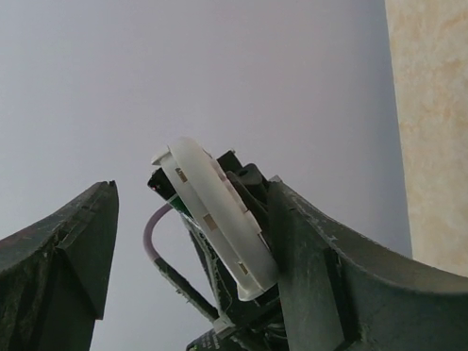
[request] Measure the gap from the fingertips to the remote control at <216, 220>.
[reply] about 33 mm
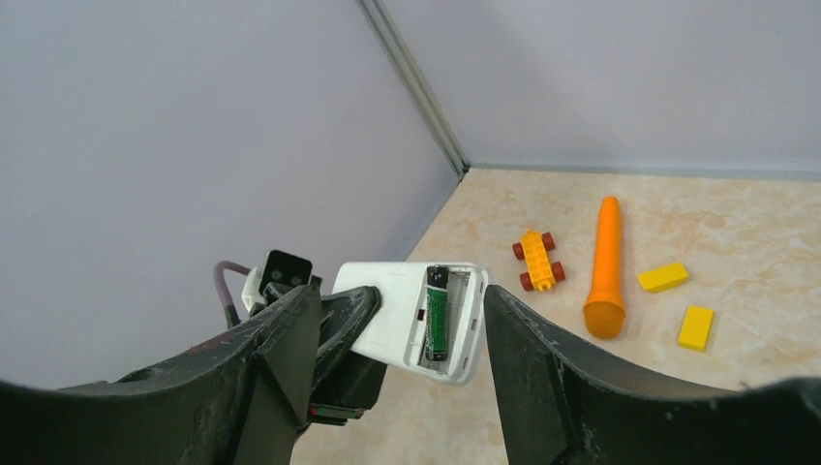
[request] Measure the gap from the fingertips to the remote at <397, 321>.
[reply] about 64 mm
